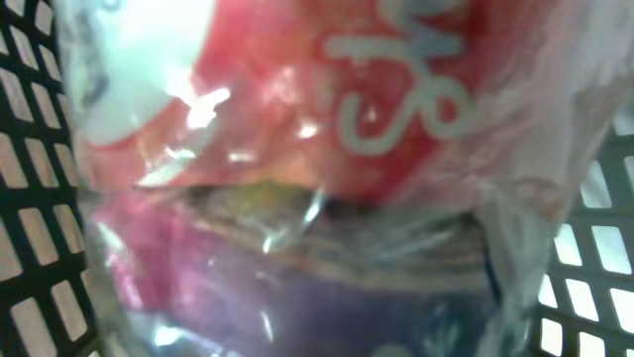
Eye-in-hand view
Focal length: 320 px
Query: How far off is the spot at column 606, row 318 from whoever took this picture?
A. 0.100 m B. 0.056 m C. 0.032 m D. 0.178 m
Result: D
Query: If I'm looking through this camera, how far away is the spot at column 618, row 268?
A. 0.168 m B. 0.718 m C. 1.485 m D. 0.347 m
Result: A
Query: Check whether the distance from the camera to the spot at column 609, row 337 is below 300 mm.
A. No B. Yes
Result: B
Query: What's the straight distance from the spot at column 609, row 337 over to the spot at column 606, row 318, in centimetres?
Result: 1.0 cm
